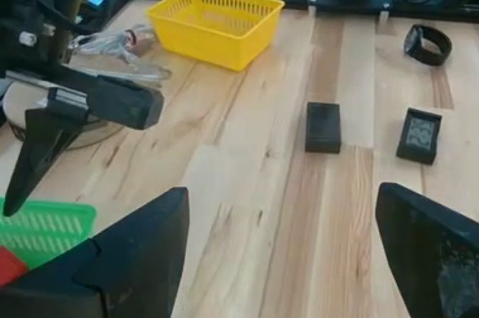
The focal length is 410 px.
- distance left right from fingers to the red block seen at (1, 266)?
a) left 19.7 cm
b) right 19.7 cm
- a
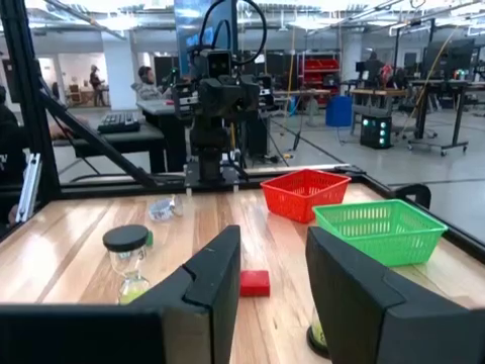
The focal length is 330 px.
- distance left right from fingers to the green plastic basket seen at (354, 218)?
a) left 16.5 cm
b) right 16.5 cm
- b
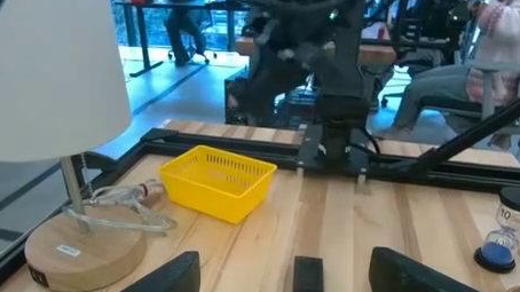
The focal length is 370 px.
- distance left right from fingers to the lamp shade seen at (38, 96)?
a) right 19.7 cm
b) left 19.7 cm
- b
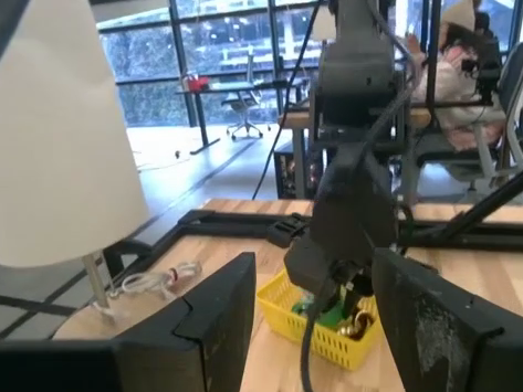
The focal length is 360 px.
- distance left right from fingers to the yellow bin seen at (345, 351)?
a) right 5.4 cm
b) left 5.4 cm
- a
